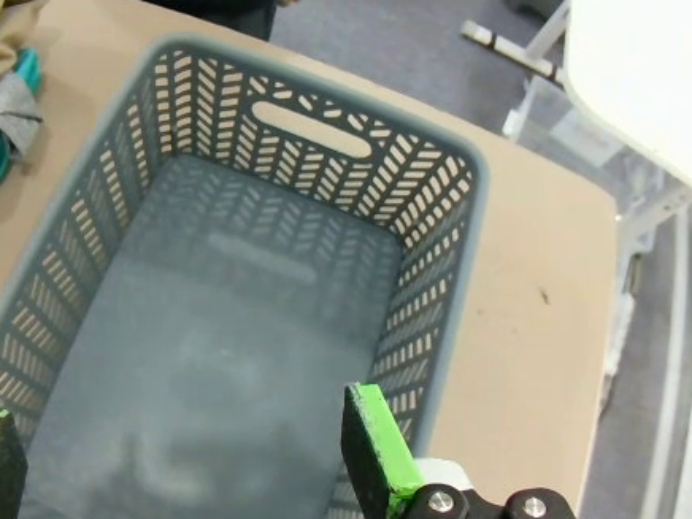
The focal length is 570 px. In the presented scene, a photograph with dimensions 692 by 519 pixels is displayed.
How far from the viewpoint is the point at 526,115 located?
1.55 meters

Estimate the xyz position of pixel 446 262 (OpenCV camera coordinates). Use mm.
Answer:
(59, 2, 337)

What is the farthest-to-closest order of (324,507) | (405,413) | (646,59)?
(646,59) → (324,507) → (405,413)

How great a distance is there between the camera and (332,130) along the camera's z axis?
44.2cm

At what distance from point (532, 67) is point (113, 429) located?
5.963 ft

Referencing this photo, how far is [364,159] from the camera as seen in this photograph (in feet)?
1.25

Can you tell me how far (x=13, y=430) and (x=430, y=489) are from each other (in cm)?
9.8

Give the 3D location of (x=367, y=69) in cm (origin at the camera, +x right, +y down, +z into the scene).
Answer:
(6.9, -56.5, 165.5)

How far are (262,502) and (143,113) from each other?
0.857 feet

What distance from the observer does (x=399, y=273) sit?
0.44m

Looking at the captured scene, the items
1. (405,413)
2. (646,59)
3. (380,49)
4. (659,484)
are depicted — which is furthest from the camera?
(380,49)

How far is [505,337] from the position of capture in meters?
0.44

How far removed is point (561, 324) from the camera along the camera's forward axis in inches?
18.06

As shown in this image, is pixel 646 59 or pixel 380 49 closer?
pixel 646 59

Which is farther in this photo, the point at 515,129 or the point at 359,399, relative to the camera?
the point at 515,129

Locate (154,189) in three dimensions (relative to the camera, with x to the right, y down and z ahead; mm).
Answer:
(-142, -53, 414)

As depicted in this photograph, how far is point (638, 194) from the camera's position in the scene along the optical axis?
1.73 meters

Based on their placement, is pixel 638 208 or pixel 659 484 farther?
pixel 659 484

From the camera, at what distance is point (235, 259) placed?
41.1cm

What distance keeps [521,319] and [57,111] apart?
41.3 centimetres

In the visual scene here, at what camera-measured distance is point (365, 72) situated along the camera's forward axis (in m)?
1.65

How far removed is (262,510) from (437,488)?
0.953ft

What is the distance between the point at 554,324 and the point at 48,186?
41.8 cm
